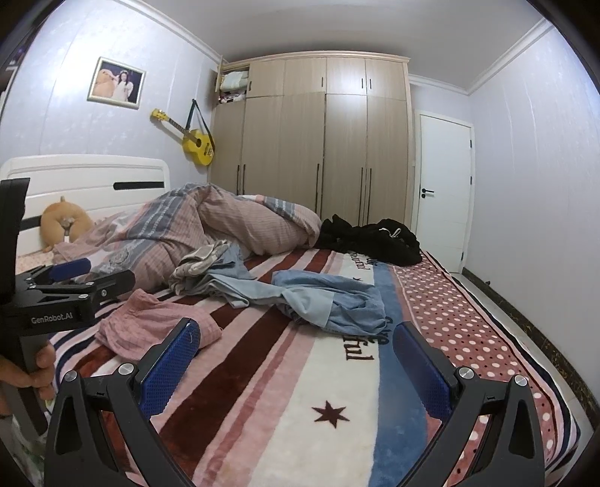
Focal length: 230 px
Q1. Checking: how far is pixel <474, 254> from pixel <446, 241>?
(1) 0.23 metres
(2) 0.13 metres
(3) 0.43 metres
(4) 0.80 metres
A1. (3)

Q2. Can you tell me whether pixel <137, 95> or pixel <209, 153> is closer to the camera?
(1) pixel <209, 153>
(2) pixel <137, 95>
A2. (2)

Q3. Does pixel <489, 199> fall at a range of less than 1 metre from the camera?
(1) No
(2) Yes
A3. (1)

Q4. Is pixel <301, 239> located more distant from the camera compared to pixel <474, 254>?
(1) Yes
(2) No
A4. (2)

